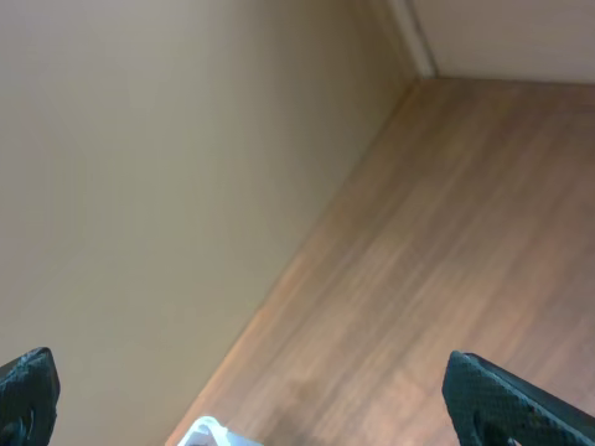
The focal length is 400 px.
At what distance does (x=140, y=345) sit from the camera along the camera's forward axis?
62.2 cm

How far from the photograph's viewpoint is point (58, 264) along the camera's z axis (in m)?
0.496

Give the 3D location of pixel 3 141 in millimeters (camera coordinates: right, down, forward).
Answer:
(-330, -91, 419)

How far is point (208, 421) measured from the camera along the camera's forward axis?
1.732 feet

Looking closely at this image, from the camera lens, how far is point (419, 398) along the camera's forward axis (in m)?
0.529

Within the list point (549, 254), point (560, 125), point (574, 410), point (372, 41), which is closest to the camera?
point (574, 410)

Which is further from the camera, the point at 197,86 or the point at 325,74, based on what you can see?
the point at 325,74

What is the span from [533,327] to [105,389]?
23.89 inches

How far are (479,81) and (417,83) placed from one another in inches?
4.68

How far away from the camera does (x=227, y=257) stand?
26.50 inches

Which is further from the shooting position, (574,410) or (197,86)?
(197,86)

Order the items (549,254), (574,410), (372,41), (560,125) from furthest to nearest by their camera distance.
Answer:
(372,41)
(560,125)
(549,254)
(574,410)

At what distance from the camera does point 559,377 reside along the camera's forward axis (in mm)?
463

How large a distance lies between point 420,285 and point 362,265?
104 mm

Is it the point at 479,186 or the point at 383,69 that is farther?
the point at 383,69

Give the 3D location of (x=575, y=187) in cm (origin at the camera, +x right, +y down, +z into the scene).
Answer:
(35.6, -4.6, 54.9)

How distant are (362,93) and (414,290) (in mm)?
363

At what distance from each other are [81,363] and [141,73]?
16.61 inches

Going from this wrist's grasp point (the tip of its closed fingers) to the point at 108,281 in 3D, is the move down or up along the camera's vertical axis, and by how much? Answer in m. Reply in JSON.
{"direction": "down", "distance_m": 0.049}

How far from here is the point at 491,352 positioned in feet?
1.676

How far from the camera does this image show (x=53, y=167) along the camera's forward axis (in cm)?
45.9

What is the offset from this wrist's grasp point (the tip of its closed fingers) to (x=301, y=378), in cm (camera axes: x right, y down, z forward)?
(1.4, 21.0, 54.1)

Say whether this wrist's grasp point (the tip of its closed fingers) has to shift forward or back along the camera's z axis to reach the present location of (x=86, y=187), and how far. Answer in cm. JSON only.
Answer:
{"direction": "forward", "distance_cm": 39.5}

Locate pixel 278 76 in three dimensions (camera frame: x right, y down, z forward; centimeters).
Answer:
(-3.1, -22.5, 61.3)

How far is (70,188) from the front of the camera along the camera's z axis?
479mm

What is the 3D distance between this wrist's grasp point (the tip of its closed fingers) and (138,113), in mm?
486

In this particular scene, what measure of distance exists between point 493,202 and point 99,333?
1.979ft
